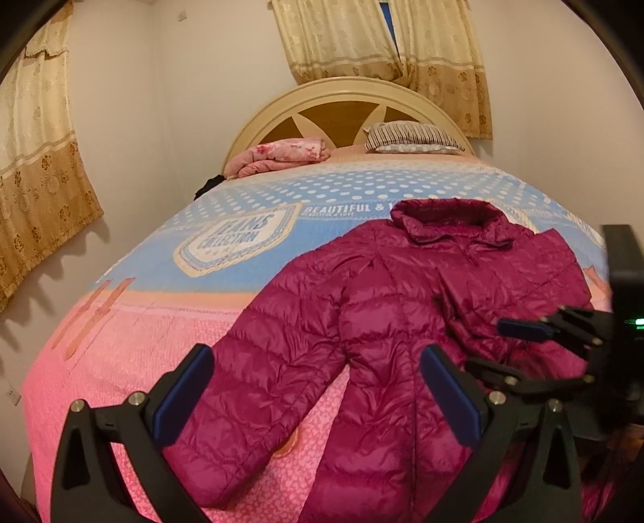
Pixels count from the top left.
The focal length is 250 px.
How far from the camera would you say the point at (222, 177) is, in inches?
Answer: Depth: 64.7 inches.
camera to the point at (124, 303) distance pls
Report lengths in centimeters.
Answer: Around 40.1 centimeters.
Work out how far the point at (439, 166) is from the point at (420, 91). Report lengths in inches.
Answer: ~35.4 inches
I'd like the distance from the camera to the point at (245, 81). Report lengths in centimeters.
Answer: Estimated at 138.4 centimeters.
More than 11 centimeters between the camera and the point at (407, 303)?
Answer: yes
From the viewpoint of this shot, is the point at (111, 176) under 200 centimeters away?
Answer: yes
